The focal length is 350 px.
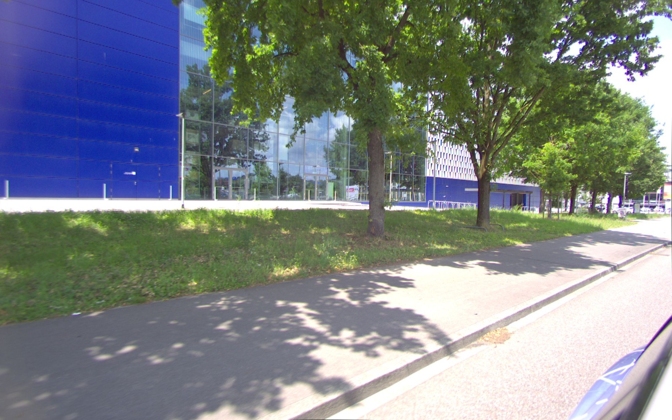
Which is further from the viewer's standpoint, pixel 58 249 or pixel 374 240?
pixel 374 240

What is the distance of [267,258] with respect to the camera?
7.18 m

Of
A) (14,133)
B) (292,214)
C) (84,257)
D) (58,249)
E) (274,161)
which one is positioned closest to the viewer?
(84,257)

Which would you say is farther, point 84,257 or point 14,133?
point 14,133

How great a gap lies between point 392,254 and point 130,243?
596 cm

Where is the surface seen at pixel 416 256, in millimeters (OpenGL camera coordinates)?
(2038, -1172, -8329)

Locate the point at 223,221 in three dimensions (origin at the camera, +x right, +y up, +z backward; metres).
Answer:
(-3.49, -0.48, -11.16)

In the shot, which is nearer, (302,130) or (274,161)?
(302,130)

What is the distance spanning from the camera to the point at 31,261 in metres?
6.02

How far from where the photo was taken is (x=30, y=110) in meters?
17.5

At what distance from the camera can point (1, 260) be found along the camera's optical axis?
19.3 ft

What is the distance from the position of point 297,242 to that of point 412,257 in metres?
2.84

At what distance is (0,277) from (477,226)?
15.8m

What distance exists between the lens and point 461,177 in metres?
47.5

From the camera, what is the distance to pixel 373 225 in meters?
11.1

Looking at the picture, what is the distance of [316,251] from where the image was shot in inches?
319

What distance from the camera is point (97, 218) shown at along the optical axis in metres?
9.22

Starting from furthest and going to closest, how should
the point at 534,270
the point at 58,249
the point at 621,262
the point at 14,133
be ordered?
1. the point at 14,133
2. the point at 621,262
3. the point at 534,270
4. the point at 58,249

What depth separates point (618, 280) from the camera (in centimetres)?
725

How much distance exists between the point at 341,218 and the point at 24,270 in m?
10.4

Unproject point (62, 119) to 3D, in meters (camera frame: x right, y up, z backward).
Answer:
(-14.22, 4.40, -18.40)

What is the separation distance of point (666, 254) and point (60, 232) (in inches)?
690

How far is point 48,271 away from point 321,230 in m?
7.89
